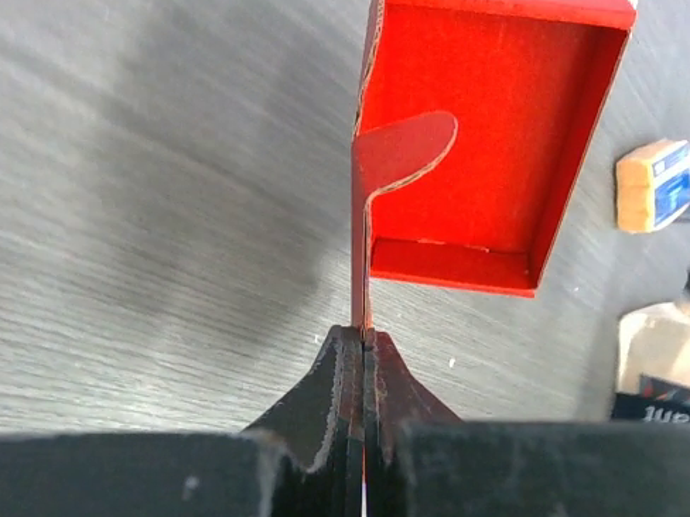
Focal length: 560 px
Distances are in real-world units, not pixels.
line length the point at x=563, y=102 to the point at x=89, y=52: 17.3 cm
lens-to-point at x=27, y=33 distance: 19.1 cm
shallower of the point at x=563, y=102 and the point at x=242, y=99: The point at x=563, y=102
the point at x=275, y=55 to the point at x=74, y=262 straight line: 12.4 cm
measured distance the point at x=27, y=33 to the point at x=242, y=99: 8.1 cm
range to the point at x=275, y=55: 25.3 cm
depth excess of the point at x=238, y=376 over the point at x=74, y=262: 4.5 cm
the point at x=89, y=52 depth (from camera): 20.4 cm
